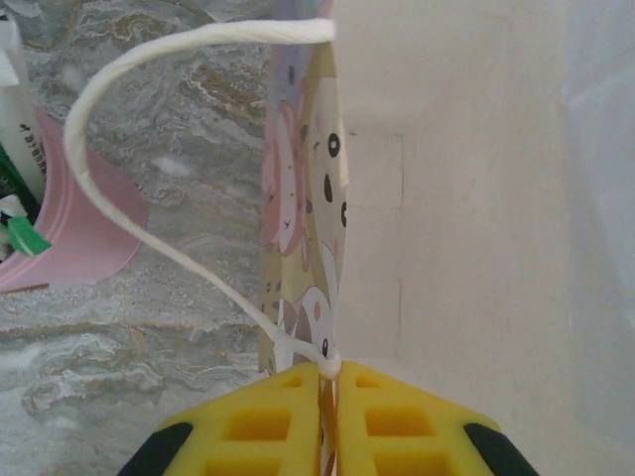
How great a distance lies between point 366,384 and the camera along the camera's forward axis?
0.080 meters

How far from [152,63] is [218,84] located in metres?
0.059

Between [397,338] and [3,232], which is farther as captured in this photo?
[397,338]

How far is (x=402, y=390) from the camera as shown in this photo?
0.245 feet

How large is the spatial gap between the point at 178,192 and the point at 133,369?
152 millimetres

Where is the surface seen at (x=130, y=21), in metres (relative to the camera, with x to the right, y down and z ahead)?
(-0.170, -0.192, 0.340)

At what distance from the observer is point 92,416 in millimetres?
311

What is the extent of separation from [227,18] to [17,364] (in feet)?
1.127

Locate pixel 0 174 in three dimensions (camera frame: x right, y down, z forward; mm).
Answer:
(-137, -28, 164)

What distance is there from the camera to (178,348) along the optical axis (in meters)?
0.327

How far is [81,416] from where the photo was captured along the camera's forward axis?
31.0cm

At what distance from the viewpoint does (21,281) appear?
7.84 inches

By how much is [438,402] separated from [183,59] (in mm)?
366

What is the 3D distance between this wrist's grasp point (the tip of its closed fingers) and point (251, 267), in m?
0.258

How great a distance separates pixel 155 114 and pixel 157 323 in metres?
0.180

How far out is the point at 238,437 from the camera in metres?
0.068

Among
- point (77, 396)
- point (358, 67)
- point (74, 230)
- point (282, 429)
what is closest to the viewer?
point (282, 429)

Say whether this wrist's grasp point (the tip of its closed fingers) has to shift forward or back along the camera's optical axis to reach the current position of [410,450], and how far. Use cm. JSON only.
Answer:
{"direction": "back", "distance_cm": 3.6}

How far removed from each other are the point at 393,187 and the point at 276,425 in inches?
12.22

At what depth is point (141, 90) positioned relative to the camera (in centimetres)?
33.7

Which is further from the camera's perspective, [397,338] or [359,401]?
[397,338]

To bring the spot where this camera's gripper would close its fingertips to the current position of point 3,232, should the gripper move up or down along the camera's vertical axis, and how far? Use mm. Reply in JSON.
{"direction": "up", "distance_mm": 38}

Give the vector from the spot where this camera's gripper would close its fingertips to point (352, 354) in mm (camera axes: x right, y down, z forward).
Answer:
(26, 69, 256)

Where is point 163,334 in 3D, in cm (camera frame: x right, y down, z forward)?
(-13.4, 8.1, 32.5)

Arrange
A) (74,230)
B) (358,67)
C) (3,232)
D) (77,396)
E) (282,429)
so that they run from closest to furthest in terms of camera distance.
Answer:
1. (282,429)
2. (3,232)
3. (74,230)
4. (358,67)
5. (77,396)

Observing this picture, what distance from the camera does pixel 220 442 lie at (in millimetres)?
59

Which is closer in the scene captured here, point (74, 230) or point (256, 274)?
point (74, 230)
